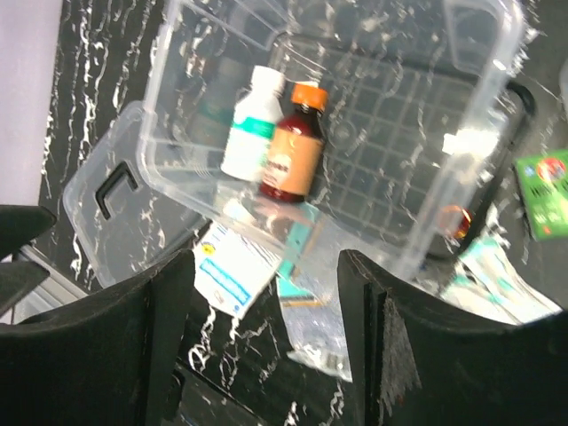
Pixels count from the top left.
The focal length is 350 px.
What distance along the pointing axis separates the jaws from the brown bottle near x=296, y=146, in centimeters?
14.6
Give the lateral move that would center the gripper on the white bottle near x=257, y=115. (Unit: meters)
0.012 left
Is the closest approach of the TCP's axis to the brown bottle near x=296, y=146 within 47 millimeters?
no
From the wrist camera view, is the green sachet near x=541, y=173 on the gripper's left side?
no
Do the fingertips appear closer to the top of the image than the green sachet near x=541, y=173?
no
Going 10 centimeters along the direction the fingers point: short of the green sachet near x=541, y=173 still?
no
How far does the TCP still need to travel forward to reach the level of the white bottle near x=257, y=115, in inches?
7.1
